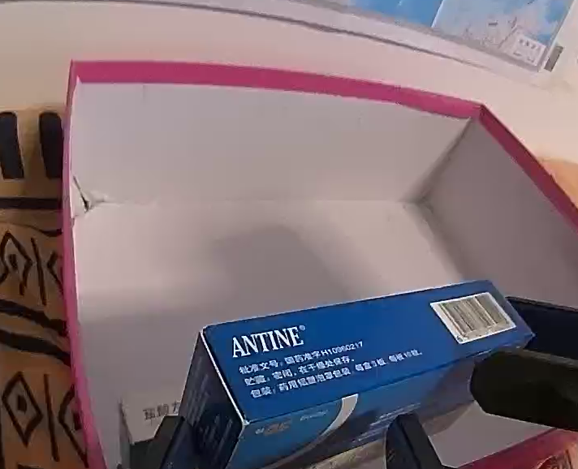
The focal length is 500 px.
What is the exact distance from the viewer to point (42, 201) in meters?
0.279

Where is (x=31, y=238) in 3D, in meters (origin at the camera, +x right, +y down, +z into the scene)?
(-0.145, -0.001, 0.257)

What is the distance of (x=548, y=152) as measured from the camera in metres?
0.463

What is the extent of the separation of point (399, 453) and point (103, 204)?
0.830 ft

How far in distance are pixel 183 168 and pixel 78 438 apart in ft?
0.559

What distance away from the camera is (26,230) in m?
0.258

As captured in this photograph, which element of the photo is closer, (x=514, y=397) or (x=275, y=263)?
(x=514, y=397)

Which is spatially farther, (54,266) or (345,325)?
(54,266)

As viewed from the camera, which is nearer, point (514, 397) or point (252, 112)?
point (514, 397)

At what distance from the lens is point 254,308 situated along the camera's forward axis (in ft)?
0.910

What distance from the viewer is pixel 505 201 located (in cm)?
32.5

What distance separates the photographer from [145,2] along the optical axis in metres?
0.269

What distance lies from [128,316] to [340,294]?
0.127 m

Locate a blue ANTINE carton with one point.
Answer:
(340,378)

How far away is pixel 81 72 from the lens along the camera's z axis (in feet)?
0.763

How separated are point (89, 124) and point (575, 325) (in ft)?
0.829

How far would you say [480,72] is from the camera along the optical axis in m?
0.377

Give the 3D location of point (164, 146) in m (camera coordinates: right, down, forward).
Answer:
(-0.072, -0.053, 0.285)
